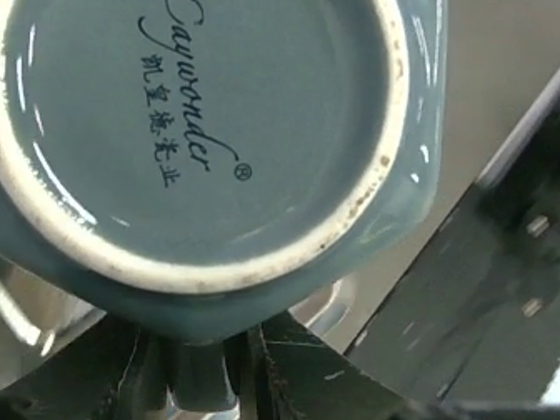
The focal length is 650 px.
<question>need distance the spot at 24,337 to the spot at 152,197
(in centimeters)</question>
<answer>26.9 centimeters</answer>
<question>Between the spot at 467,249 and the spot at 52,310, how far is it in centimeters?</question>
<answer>26.6 centimeters</answer>
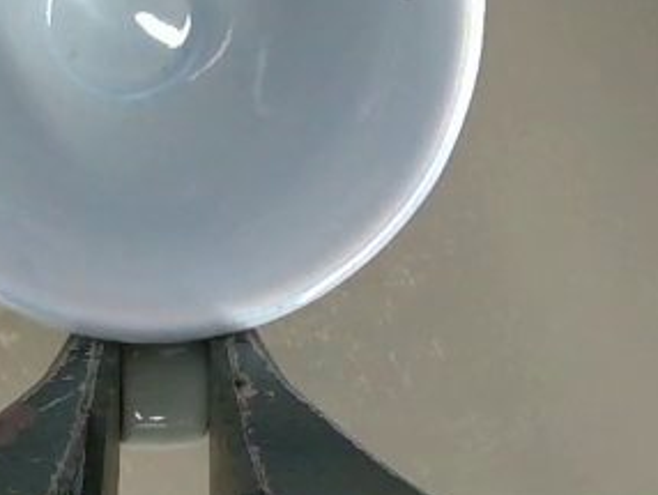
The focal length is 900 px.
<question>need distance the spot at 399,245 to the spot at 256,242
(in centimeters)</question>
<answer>10.4 centimeters</answer>
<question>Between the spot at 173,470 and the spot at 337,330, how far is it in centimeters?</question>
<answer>5.5 centimeters</answer>
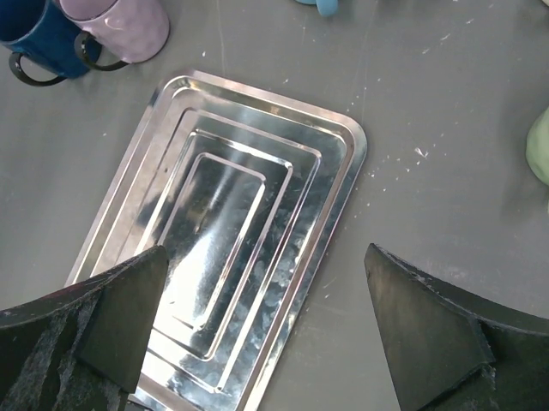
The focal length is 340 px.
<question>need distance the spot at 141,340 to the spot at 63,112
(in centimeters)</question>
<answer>44.0 centimeters</answer>
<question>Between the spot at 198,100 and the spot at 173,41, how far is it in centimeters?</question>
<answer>9.5 centimeters</answer>
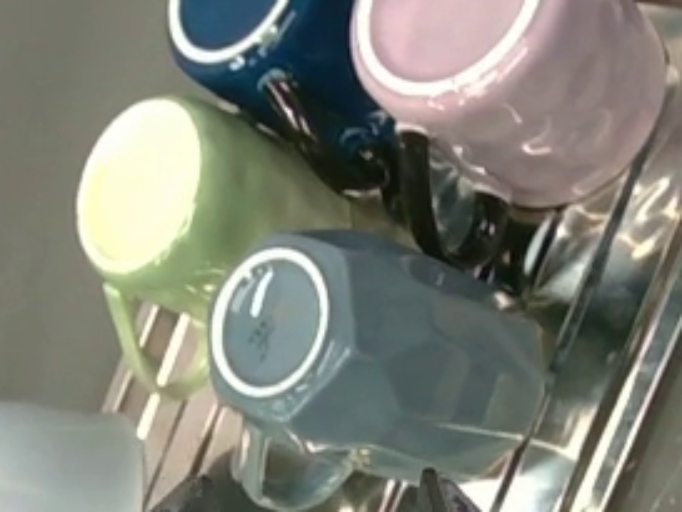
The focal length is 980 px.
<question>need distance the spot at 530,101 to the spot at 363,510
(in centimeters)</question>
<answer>17.9 centimeters</answer>
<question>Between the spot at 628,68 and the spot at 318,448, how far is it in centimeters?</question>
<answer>16.7 centimeters</answer>
